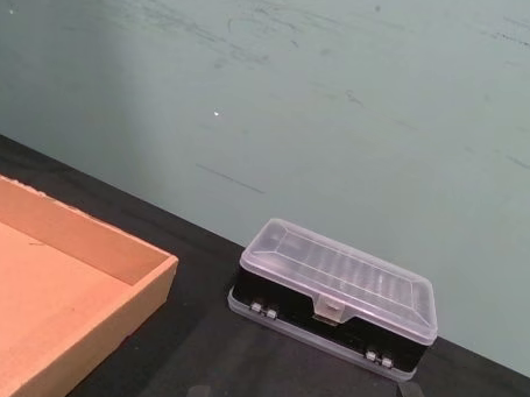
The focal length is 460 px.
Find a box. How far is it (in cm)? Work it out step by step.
Pixel: (305, 284)
Opposite edges: (240, 258), (435, 339)
Size in the image = √((435 − 240)² + (339 − 258)²) = 211 px
Actual size ≈ 15.2 cm
Depth = focal length × actual size / size in the image = 460 × 15.2 / 211 = 33.1 cm
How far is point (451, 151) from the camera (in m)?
0.606
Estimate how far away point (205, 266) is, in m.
0.404
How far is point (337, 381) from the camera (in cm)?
32.8
